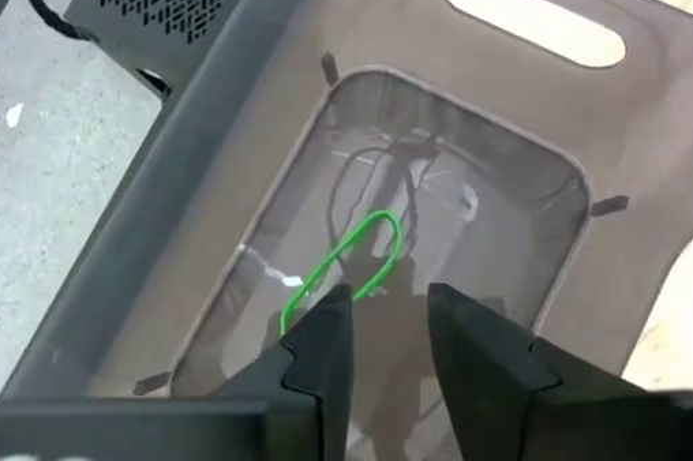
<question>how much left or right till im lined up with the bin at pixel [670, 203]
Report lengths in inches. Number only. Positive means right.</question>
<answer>+4.8</answer>
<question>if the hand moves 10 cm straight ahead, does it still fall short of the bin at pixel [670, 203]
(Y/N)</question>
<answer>N</answer>
